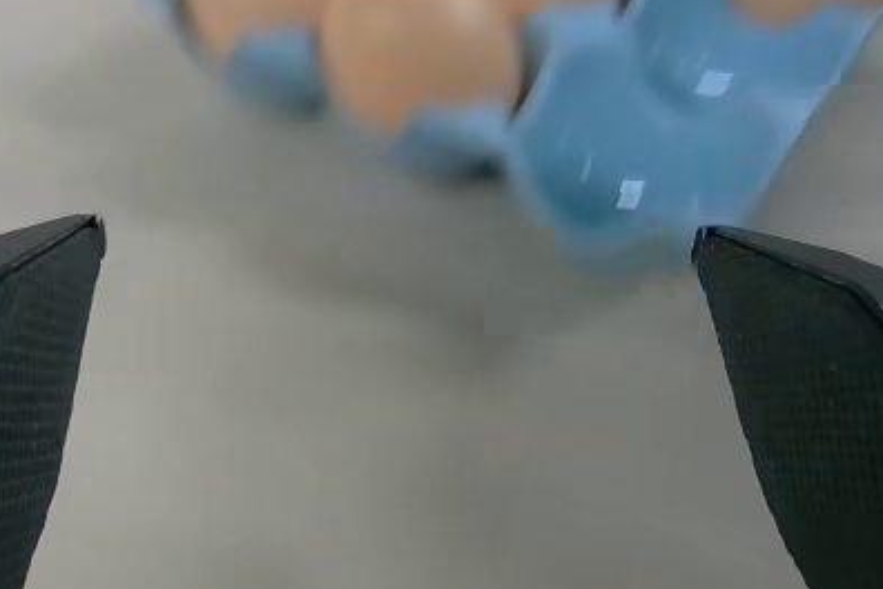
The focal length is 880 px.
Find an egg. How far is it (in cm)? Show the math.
Position in the image: (418, 36)
Endpoints: (325, 63), (506, 18)
Size in pixels = sqrt((506 - 325)^2 + (63 - 18)^2) = 187 px
True size: about 3.8 cm
Depth = focal length * true size / size in pixels = 880 * 3.8 / 187 = 17.9 cm
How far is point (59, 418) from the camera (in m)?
0.087
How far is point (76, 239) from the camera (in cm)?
9.2
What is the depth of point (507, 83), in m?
0.178
